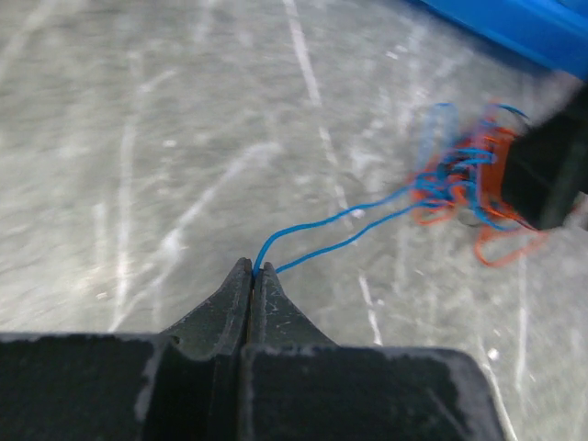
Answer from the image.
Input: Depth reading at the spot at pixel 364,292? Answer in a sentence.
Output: The distance between the camera and the spot at pixel 364,292 comes out to 0.262 m.
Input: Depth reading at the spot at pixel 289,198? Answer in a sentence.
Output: The distance between the camera and the spot at pixel 289,198 comes out to 0.254 m.
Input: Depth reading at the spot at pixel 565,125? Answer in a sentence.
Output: The distance between the camera and the spot at pixel 565,125 comes out to 0.213 m.
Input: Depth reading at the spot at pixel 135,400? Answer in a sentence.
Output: The distance between the camera and the spot at pixel 135,400 comes out to 0.031 m.
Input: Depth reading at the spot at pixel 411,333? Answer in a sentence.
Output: The distance between the camera and the spot at pixel 411,333 comes out to 0.268 m.
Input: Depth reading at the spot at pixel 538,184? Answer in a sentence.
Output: The distance between the camera and the spot at pixel 538,184 comes out to 0.229 m.
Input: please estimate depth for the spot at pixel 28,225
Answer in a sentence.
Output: In camera coordinates, the spot at pixel 28,225 has a depth of 0.205 m.
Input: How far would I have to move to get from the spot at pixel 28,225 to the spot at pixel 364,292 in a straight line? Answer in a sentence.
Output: The distance separating the spot at pixel 28,225 and the spot at pixel 364,292 is roughly 0.202 m.
